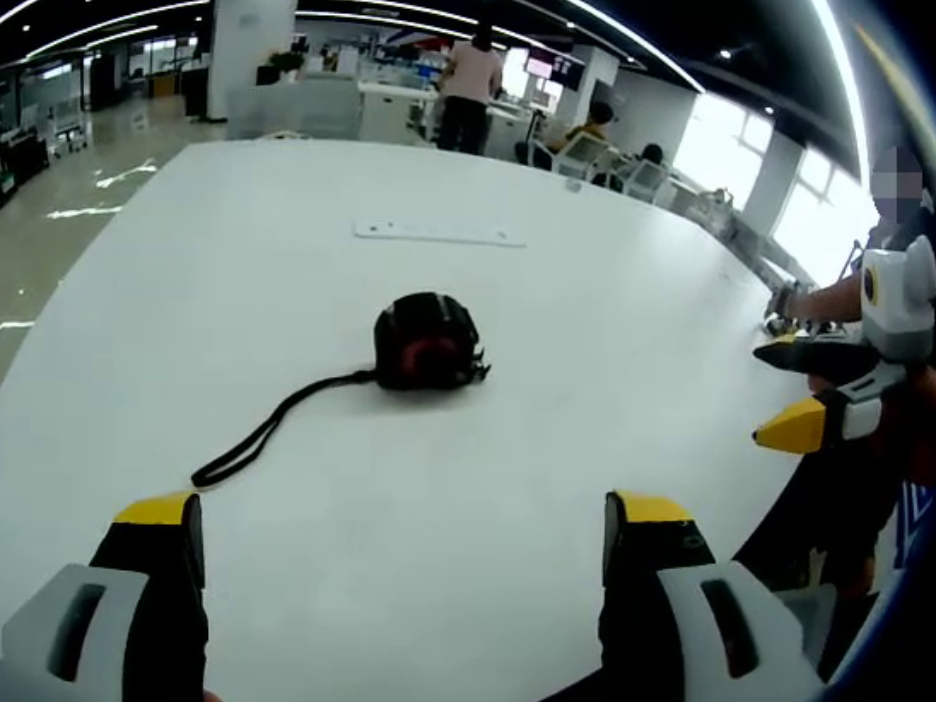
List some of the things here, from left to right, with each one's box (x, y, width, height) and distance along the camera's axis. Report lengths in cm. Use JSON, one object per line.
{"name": "black tape measure", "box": [191, 292, 299, 196], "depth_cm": 28.4}
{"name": "green potted plant", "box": [268, 51, 36, 24], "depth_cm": 288.1}
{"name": "white office chair", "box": [552, 132, 58, 49], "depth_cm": 277.9}
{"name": "white office chair", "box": [623, 159, 47, 44], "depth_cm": 310.0}

